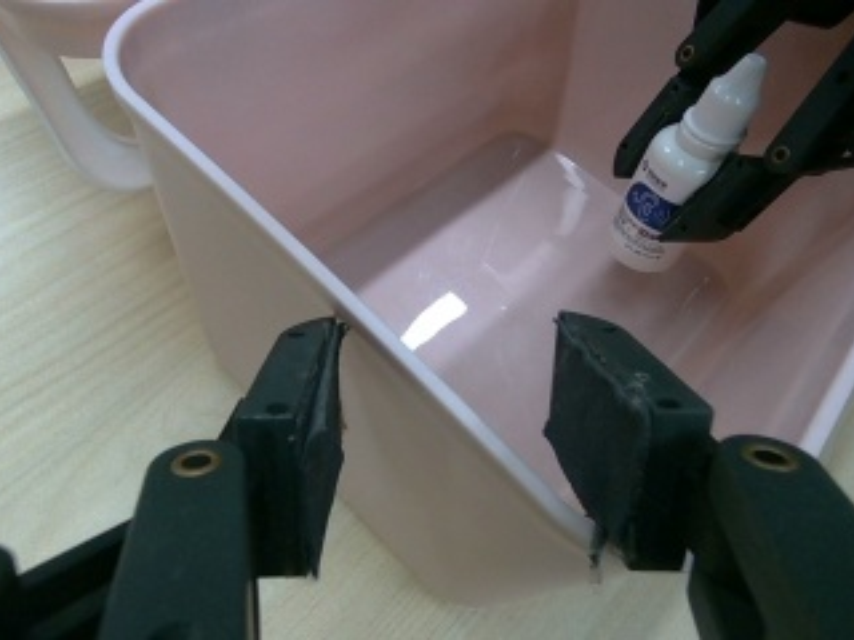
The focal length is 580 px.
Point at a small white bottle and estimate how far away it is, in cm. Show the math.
Location: (687, 150)
Endpoints: (629, 266), (739, 61)
Size in the image = √((739 − 629)² + (266 − 61)²) = 233 px
Actual size ≈ 7.8 cm
Depth = focal length × actual size / size in the image = 580 × 7.8 / 233 = 19.4 cm
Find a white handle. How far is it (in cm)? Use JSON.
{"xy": [102, 153], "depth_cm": 21.6}
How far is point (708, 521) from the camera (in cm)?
6.8
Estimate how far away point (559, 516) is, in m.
0.080
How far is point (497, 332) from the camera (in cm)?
24.2
